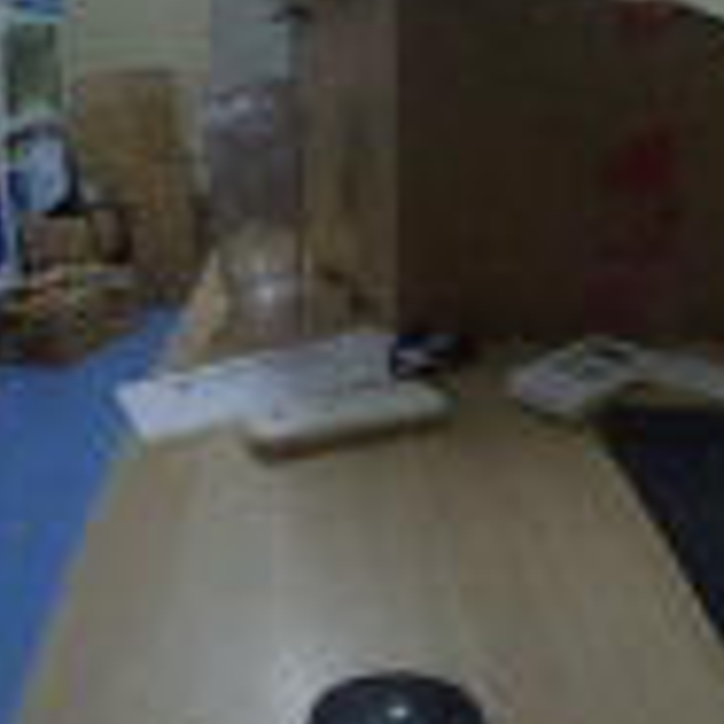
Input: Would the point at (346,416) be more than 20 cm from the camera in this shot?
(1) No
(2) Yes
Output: (2)
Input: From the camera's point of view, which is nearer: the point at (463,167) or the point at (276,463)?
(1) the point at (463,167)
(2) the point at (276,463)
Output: (2)
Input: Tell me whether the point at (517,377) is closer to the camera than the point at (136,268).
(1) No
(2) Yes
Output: (2)
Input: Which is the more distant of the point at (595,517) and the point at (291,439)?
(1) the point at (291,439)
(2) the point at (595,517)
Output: (1)
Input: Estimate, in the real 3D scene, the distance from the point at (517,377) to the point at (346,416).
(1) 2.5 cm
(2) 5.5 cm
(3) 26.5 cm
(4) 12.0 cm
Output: (4)
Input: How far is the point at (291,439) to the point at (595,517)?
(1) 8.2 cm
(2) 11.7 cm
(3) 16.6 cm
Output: (3)
